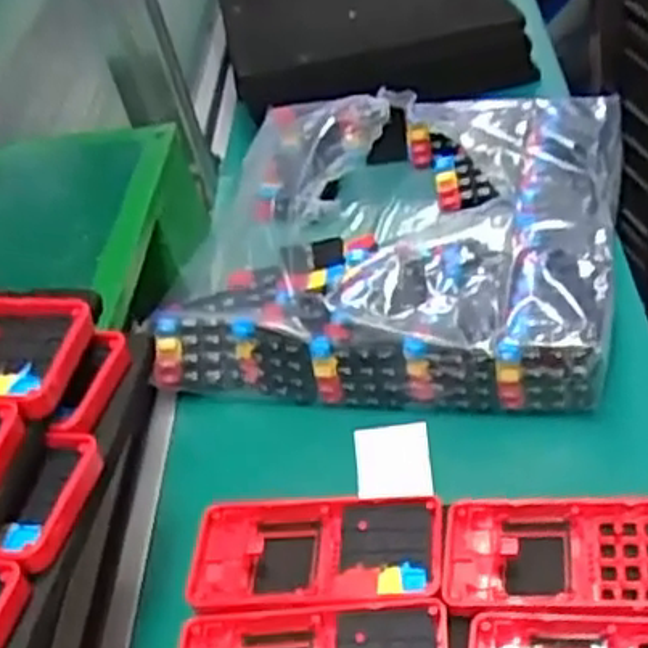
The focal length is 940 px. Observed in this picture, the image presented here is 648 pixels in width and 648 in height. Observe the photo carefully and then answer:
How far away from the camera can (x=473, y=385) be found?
0.522 metres

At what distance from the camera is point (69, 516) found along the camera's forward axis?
36.9 centimetres

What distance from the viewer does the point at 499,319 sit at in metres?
0.531

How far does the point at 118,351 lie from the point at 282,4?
0.684 metres

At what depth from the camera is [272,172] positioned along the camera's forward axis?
75.5 centimetres

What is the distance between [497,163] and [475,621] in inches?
13.28

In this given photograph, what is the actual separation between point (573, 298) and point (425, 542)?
6.51 inches

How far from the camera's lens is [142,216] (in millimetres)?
585

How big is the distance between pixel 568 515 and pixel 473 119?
1.189ft

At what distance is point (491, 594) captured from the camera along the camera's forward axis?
1.369 ft

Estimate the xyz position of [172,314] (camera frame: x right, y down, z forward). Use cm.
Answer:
(-9.0, -0.4, 59.5)

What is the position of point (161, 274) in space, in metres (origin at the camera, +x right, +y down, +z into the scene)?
(-0.099, -0.029, 0.616)

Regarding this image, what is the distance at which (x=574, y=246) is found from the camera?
0.570 metres

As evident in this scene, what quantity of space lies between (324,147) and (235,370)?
163mm

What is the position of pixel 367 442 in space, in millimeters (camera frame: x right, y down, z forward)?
(26, 69, 537)

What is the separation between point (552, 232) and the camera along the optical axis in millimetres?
573

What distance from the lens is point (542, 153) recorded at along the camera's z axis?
0.650 m
